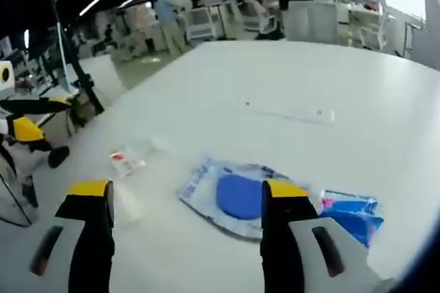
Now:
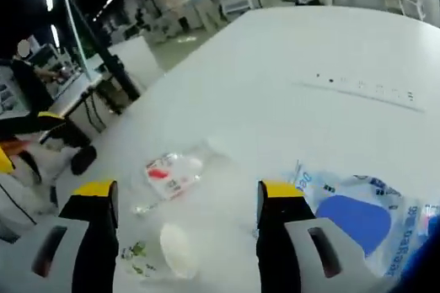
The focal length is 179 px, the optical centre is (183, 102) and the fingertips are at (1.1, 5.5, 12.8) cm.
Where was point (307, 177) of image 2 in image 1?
[210, 162]
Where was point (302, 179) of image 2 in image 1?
[208, 163]
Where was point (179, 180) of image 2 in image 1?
[131, 162]
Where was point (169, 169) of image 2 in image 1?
[125, 154]
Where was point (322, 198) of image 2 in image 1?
[220, 176]
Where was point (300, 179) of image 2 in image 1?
[206, 163]
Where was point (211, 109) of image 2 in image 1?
[158, 120]
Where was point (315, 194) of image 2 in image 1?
[217, 172]
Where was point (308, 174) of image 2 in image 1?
[211, 160]
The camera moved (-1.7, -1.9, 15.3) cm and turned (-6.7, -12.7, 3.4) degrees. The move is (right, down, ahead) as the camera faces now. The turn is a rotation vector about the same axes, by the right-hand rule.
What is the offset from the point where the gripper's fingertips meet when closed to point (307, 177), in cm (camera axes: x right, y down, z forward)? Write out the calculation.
Same point in image 1: (210, 162)
Lens distortion: too large to triangulate
Depth ~ 16.3 cm
Right of the camera ~ 14.9 cm
Down from the camera ~ 9.1 cm
Offset = (right, down, depth) - fingertips = (14.9, 9.1, 16.3) - (1.1, 5.5, 12.8) = (13.8, 3.6, 3.5) cm
Between the fingers? no
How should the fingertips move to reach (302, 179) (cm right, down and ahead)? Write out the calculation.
Same point in image 1: (208, 163)
Lens distortion: too large to triangulate
Depth ~ 16.2 cm
Right of the camera ~ 14.0 cm
Down from the camera ~ 9.2 cm
Offset = (right, down, depth) - fingertips = (14.0, 9.2, 16.2) - (1.1, 5.5, 12.8) = (12.9, 3.7, 3.4) cm
Between the fingers? no
